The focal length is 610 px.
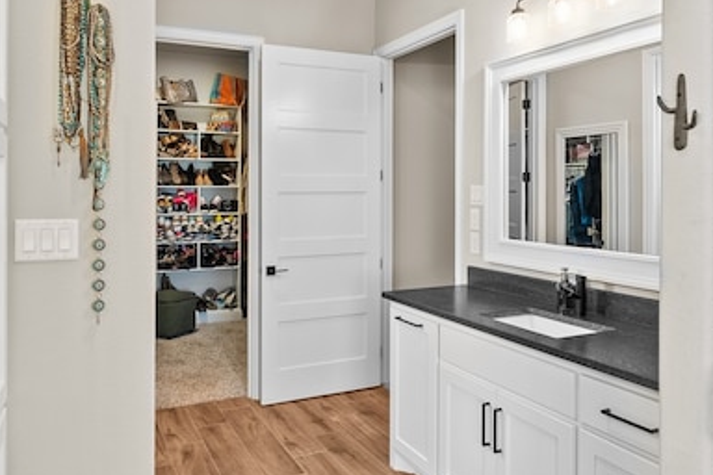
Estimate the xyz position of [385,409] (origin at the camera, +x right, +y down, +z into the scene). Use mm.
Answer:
(174, 1073, 3803)

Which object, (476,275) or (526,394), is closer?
(526,394)

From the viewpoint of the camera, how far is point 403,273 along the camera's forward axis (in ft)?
14.1

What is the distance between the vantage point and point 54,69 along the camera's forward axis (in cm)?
154

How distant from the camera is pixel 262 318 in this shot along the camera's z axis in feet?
12.4

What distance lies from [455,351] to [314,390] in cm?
170

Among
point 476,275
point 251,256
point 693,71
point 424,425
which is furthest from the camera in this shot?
point 251,256

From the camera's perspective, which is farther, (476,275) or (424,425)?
(476,275)

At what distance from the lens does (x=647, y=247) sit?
92.0 inches

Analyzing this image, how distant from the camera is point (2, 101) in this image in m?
1.41

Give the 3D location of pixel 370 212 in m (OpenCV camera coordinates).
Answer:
(0.09, -0.17, 4.08)

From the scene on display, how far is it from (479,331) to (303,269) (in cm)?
176

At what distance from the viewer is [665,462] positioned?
1.24 meters

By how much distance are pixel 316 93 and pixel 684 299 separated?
301cm

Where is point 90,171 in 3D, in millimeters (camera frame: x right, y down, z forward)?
(-709, -175, 1580)

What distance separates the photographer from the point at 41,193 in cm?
154

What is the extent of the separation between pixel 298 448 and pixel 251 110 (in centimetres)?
205

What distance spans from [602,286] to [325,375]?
79.7 inches

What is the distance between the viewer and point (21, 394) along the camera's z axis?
1.53 m

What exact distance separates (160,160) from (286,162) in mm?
2488

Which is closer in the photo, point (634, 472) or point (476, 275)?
point (634, 472)

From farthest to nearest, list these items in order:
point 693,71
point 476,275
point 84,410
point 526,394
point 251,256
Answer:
point 251,256 > point 476,275 > point 526,394 > point 84,410 > point 693,71

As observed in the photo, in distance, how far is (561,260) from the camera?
2715 mm
